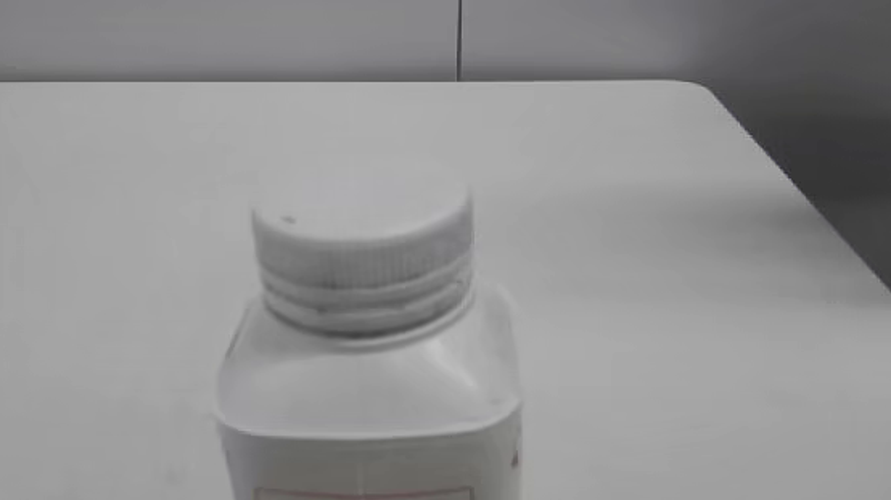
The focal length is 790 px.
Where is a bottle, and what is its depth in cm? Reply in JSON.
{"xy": [367, 402], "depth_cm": 13.5}
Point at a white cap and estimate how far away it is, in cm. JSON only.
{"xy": [364, 240], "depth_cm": 12.9}
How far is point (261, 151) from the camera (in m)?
0.514
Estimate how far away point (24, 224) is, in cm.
42.9
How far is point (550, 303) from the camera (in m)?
0.359
